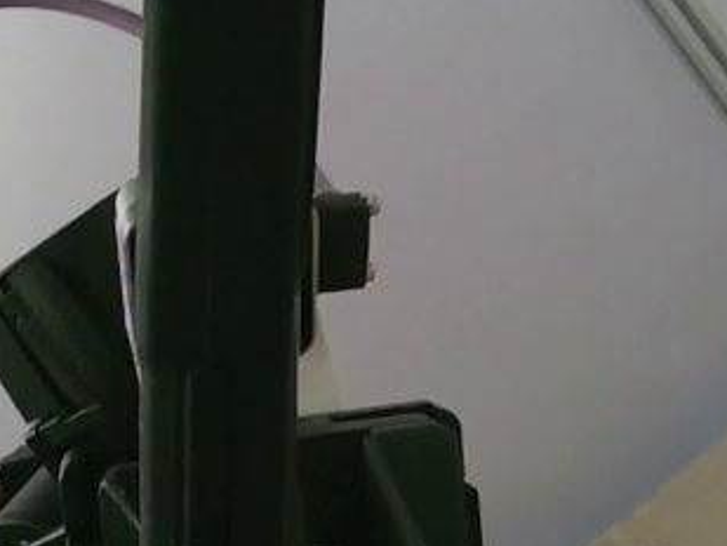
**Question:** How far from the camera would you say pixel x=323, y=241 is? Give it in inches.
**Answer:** Around 8.4 in.

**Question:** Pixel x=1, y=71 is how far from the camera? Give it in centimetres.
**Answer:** About 73.1 cm.

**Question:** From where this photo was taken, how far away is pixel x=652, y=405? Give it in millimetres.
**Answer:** About 863 mm from the camera.

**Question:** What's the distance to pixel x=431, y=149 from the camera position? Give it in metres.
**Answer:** 0.809 m, roughly.

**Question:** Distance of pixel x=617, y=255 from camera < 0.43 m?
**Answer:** nope

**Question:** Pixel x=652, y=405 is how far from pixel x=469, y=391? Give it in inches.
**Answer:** About 6.6 in.

